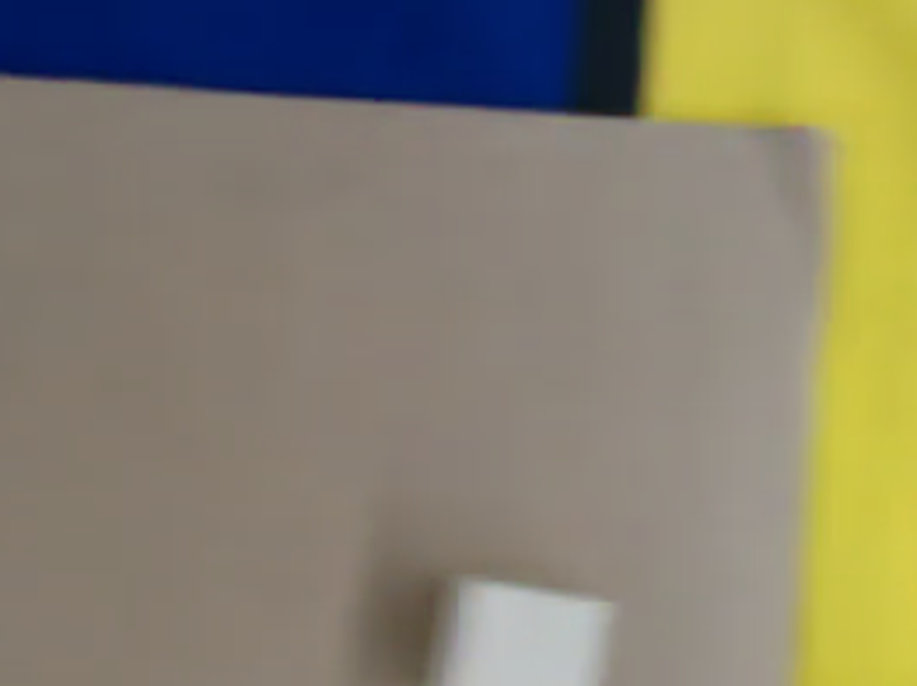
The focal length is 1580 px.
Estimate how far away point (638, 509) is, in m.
0.381
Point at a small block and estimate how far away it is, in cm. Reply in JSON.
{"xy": [523, 638], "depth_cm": 35.7}
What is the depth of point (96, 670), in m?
0.376
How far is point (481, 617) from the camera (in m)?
0.358
